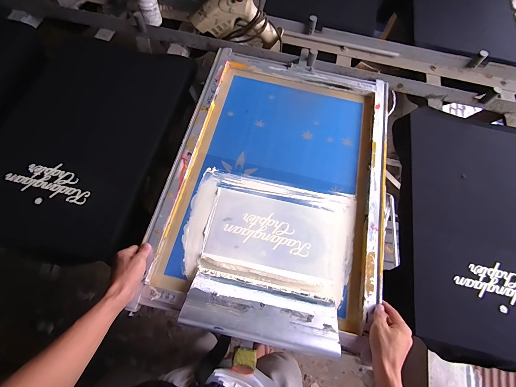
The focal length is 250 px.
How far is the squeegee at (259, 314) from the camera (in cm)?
51.1
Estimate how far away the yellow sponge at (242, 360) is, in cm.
47.5
